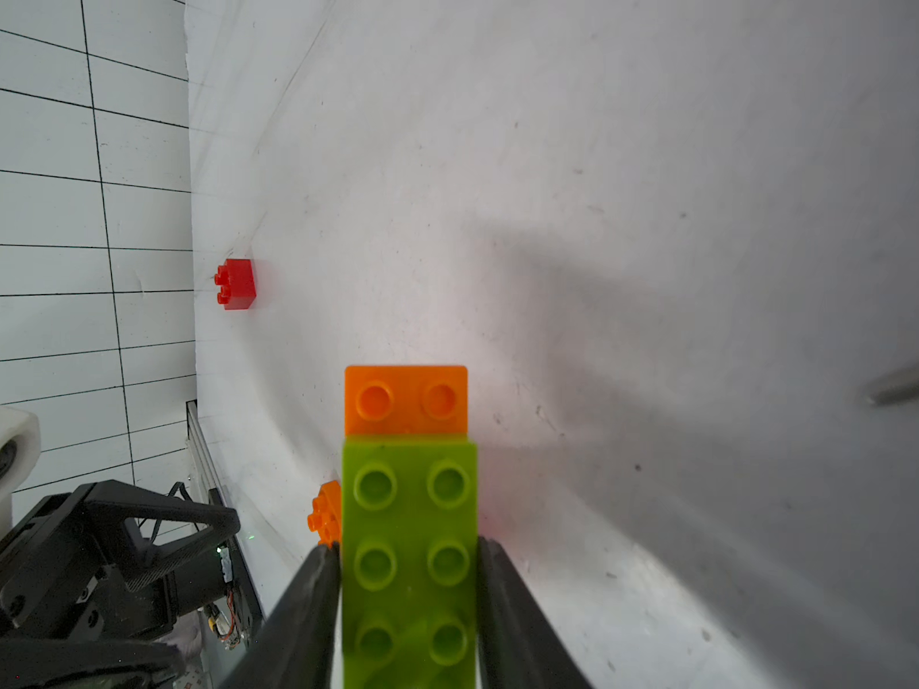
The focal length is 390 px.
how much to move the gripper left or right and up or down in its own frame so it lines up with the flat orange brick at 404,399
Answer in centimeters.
0.1 cm to the left, then 3.5 cm up

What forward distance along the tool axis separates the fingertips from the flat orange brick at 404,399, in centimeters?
1.5 cm

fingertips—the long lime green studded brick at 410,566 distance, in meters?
0.010 m

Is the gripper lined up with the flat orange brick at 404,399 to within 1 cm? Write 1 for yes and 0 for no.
0

